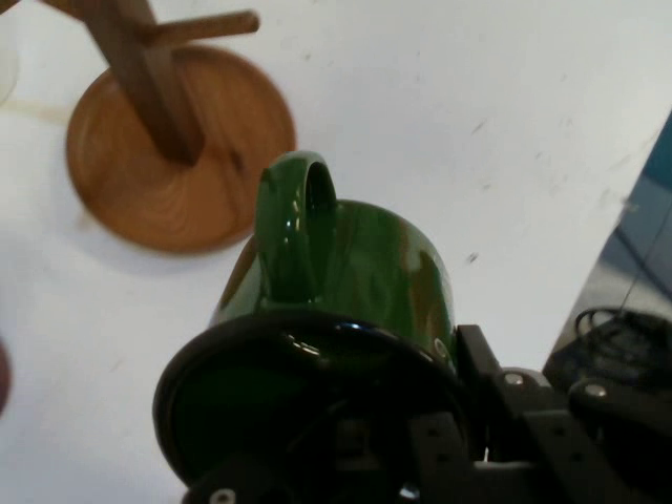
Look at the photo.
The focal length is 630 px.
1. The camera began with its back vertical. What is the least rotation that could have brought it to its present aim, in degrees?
72
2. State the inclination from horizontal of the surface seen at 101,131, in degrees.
12
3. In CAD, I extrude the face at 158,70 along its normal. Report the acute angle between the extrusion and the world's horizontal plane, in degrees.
1
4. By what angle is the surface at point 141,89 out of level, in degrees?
87
